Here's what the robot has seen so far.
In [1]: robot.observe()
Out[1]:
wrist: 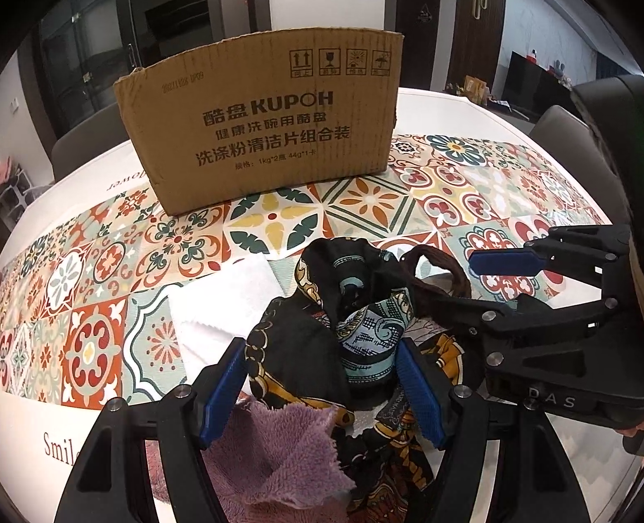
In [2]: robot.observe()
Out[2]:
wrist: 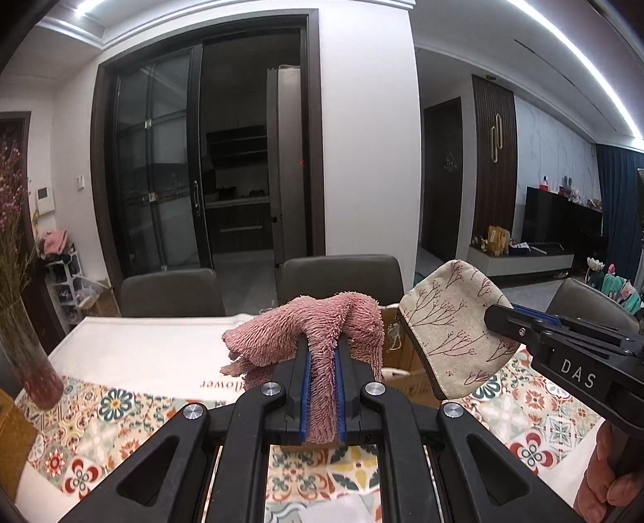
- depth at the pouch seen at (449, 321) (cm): 16.9
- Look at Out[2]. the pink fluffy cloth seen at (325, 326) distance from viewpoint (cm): 11.4
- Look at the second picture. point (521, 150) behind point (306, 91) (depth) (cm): 89.0
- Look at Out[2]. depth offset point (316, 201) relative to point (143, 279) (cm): 74.4
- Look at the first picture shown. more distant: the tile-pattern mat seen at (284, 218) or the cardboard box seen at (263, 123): tile-pattern mat
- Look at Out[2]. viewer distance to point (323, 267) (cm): 74.5
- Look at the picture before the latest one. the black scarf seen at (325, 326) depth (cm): 11.2
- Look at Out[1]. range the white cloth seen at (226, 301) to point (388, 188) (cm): 18.3
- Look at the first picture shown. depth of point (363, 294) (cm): 12.2
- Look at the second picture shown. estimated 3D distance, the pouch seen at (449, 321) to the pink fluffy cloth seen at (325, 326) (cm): 11.0
